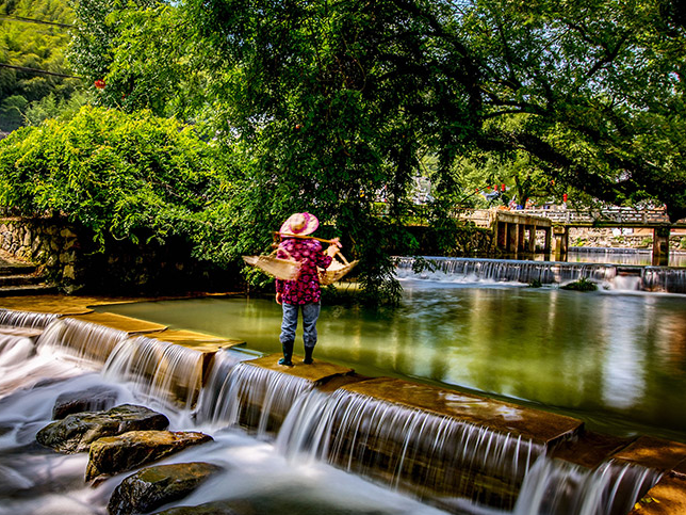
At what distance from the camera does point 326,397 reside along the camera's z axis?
20.5 ft

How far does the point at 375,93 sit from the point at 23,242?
989 cm

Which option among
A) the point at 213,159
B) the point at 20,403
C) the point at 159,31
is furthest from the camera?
the point at 213,159

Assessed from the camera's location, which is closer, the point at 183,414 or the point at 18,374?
the point at 183,414

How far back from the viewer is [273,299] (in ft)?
49.5

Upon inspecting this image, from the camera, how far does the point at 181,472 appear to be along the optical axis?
5.71 m

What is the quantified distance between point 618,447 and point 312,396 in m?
3.05

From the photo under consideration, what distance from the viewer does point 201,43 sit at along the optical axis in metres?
9.46

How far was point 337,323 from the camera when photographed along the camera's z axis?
479 inches

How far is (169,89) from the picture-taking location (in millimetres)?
10897

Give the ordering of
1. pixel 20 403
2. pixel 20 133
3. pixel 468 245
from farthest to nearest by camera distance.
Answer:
pixel 468 245
pixel 20 133
pixel 20 403

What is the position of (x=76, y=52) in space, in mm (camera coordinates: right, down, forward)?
(-11716, -9032, 26390)

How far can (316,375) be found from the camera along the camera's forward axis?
6.72 m

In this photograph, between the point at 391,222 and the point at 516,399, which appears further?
the point at 391,222

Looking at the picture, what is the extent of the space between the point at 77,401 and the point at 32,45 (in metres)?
75.2

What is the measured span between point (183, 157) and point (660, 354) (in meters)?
11.6

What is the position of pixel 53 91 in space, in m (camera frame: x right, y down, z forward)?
(-33.18, -19.19, 69.19)

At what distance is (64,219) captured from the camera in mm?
14016

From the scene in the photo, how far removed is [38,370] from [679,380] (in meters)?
9.37

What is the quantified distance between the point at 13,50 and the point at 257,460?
255 feet

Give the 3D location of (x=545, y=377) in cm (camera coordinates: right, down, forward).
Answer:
(282, 166, 805)

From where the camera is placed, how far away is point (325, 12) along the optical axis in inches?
364

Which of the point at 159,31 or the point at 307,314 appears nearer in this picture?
the point at 307,314
